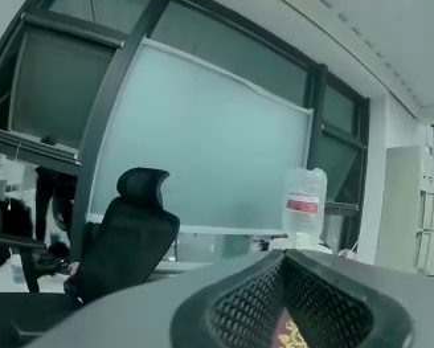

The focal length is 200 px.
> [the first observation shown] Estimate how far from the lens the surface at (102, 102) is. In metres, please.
The estimated depth of the surface at (102, 102) from the camera is 1.16m.
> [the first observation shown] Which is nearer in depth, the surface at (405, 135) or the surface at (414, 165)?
Looking at the surface at (405, 135) and the surface at (414, 165), what sits nearer the lens is the surface at (414, 165).
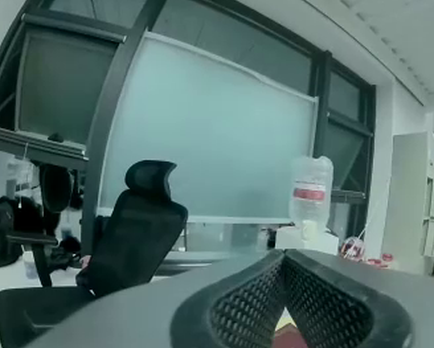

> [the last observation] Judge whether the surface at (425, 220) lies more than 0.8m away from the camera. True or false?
true
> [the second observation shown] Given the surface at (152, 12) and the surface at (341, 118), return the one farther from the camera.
Between the surface at (152, 12) and the surface at (341, 118), the object deeper in the scene is the surface at (341, 118).
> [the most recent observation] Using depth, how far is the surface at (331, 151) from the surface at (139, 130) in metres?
The 3D distance between the surface at (331, 151) and the surface at (139, 130) comes to 1.82m.
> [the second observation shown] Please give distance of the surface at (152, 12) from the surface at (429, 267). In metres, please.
The direct distance between the surface at (152, 12) and the surface at (429, 267) works out to 3.75m.
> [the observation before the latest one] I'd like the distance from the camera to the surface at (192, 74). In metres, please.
The surface at (192, 74) appears at a camera distance of 1.41m.
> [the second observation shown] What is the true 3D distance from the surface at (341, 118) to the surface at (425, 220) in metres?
The vector from the surface at (341, 118) to the surface at (425, 220) has a length of 1.40m.
